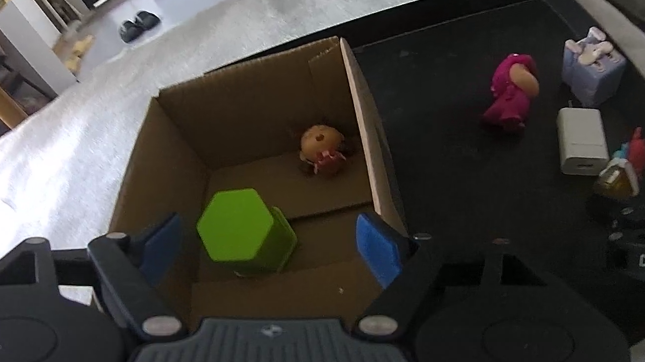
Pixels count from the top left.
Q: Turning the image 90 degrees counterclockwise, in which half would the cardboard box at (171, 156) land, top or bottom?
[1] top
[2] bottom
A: [2] bottom
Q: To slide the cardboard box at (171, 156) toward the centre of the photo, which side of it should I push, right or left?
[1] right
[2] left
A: [2] left
